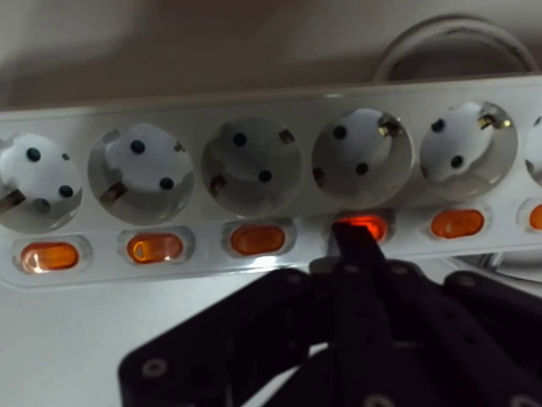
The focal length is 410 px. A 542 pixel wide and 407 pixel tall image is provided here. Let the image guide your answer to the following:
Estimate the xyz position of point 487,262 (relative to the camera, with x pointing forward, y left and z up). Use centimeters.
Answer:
(22.0, -11.6, -3.2)

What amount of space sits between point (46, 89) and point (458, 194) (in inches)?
7.23

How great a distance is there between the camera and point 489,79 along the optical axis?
0.157 m

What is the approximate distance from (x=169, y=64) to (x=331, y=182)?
3.54 inches

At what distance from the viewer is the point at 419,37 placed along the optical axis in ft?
0.612

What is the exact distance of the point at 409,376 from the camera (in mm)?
84

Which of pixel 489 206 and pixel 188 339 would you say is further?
pixel 489 206

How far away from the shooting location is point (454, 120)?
169mm

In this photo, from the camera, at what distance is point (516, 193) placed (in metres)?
0.168

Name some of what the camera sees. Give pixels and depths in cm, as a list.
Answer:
- middle-row switch (375, 225): 17.0 cm

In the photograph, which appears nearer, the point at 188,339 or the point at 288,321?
the point at 188,339

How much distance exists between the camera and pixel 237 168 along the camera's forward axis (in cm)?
17.6

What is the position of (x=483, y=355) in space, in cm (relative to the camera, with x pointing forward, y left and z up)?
(8.2, -4.2, -3.0)

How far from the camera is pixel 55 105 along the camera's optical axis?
156mm

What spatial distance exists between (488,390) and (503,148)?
12.3 cm

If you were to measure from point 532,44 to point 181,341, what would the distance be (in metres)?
0.212

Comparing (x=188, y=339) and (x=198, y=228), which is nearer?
(x=188, y=339)

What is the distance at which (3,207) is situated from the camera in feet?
0.543
